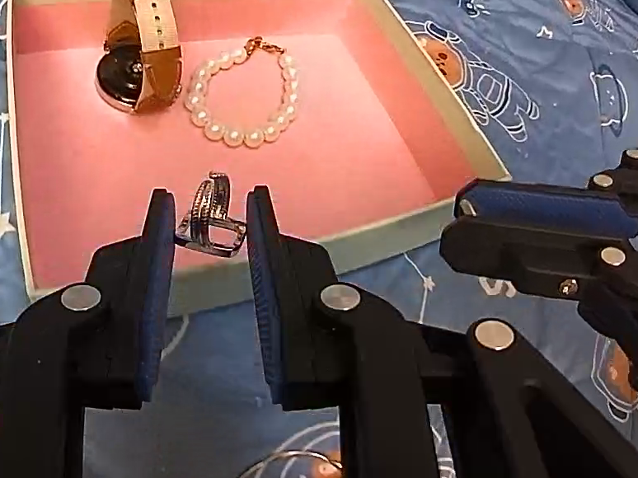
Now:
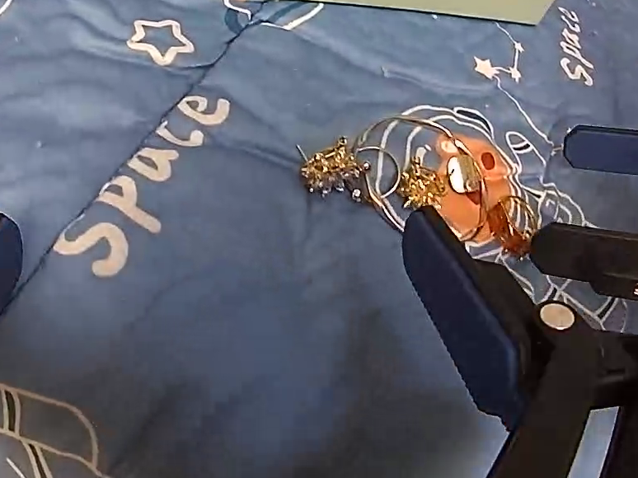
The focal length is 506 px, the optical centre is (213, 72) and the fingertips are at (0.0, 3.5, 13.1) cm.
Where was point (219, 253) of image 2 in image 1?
out of view
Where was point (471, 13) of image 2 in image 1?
[375, 259]
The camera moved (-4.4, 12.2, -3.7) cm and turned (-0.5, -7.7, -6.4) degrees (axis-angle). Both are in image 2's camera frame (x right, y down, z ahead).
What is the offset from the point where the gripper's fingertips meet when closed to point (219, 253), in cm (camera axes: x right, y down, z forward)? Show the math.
In image 1: out of view, so can't triangulate
Depth by eye ≈ 12.7 cm
Right of the camera ≈ 0.2 cm
Down from the camera ≈ 4.8 cm
From the fingertips = (right, down, depth) - fingertips = (0.2, 4.8, 12.7) - (0.0, 3.5, 13.1) = (0.2, 1.3, -0.4) cm
Between the fingers? maybe
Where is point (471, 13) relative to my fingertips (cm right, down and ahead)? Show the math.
In image 1: (375, 259)
Lens distortion: too large to triangulate
Depth by eye ≈ 23.1 cm
Right of the camera ≈ 13.0 cm
Down from the camera ≈ -3.0 cm
From the fingertips = (right, down, depth) - fingertips = (13.0, -3.0, 23.1) - (0.0, 3.5, 13.1) = (13.0, -6.5, 10.0) cm
Between the fingers? no
